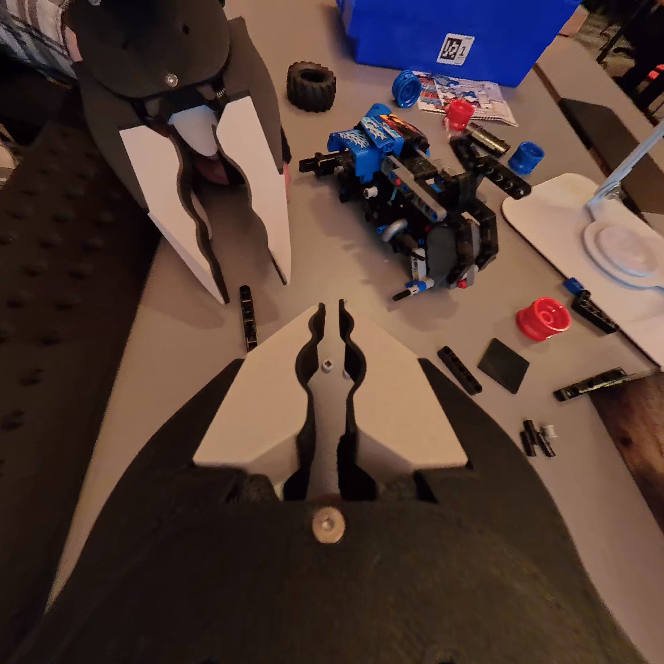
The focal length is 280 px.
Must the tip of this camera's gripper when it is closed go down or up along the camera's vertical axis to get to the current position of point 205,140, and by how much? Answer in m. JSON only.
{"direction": "up", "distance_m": 0.105}

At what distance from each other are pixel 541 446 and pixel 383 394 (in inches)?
6.94

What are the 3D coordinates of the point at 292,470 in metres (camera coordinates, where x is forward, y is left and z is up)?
(0.075, 0.011, -0.037)

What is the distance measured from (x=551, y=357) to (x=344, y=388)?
0.174m

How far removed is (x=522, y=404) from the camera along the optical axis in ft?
0.665

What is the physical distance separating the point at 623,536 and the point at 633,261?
250 millimetres

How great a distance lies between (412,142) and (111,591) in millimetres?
270

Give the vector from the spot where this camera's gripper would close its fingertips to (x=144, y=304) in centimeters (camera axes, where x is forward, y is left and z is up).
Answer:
(3.7, 12.8, 0.4)

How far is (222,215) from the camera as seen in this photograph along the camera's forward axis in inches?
9.22

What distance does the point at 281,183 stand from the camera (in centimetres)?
16.2

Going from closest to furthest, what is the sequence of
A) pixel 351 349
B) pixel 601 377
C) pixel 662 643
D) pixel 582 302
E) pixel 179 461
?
pixel 179 461 → pixel 351 349 → pixel 662 643 → pixel 601 377 → pixel 582 302

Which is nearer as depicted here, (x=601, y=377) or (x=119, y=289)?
(x=119, y=289)

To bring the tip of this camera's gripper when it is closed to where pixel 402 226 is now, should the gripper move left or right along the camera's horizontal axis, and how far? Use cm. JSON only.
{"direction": "right", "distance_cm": 5.3}

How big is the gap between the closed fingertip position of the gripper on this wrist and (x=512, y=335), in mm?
167

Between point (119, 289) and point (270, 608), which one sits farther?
point (119, 289)

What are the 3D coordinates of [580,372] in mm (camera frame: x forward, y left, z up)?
(223, -200, -32)

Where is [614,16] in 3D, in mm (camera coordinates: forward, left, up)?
(1617, -1639, 1834)

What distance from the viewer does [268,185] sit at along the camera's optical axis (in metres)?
0.161

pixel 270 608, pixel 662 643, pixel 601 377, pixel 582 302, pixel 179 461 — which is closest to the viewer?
pixel 270 608

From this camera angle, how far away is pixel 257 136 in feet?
0.507

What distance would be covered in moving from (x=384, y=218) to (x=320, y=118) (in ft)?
0.613

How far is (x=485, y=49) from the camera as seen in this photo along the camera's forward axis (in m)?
0.384

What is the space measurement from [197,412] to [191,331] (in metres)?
0.129

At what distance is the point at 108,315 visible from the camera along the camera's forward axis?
168 mm

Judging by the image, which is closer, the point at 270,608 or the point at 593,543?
the point at 270,608

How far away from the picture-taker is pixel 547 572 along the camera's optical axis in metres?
0.047

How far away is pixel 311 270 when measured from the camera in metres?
0.224
